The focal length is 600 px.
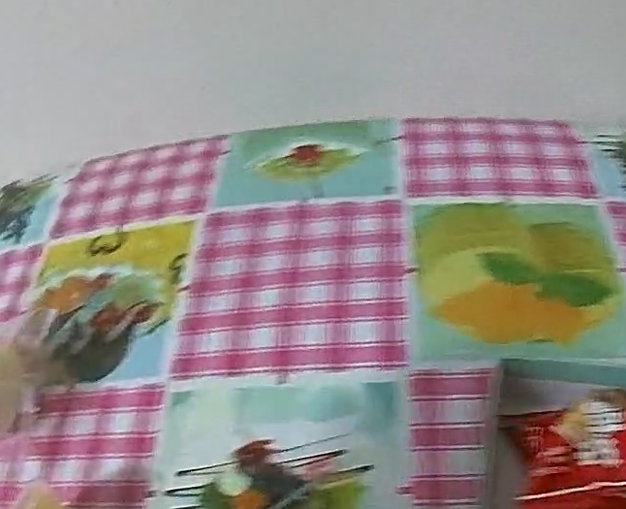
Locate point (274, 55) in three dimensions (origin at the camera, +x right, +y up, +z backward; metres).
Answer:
(-0.028, 0.143, -0.409)

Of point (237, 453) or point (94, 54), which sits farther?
point (94, 54)

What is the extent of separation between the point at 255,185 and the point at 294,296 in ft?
0.341

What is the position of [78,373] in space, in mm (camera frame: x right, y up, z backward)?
(-133, -60, -316)

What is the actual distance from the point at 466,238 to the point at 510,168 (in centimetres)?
7.4

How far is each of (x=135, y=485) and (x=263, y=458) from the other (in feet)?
0.211

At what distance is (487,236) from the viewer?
33.1 cm

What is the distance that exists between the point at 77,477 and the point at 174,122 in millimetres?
274

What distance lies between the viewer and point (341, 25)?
39.2cm

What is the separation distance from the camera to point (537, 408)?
0.791 feet

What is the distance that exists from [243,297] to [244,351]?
37 millimetres

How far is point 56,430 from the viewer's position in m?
0.292

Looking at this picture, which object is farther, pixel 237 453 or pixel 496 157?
pixel 496 157

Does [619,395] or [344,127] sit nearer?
[619,395]

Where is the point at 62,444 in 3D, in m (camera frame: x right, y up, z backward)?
(-0.134, -0.091, -0.285)

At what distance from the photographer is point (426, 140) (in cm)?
40.3

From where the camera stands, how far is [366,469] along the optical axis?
9.64 inches

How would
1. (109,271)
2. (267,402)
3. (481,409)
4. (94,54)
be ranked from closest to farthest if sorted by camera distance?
(481,409) < (267,402) < (109,271) < (94,54)

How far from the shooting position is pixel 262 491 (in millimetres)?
245

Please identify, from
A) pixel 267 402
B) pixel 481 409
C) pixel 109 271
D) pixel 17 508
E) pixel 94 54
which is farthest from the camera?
pixel 94 54

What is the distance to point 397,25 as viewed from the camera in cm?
38.8

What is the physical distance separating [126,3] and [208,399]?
0.290 meters

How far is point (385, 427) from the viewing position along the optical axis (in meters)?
0.259
